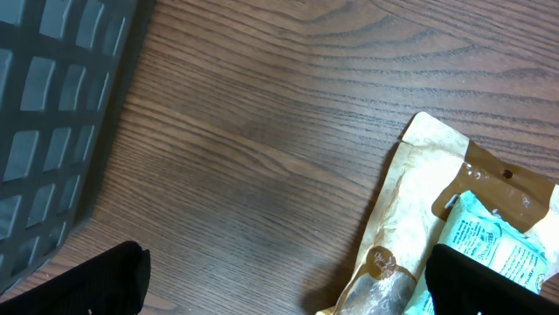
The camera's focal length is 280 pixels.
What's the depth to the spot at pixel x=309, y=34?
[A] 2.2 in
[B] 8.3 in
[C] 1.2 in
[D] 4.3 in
B

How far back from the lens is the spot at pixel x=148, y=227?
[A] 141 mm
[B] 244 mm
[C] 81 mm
B

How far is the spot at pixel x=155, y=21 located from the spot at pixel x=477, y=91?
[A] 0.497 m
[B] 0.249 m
B

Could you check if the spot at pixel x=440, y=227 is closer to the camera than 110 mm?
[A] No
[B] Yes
A

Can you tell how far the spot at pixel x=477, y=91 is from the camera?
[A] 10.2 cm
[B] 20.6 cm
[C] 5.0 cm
B

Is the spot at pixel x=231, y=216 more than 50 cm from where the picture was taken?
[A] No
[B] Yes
A

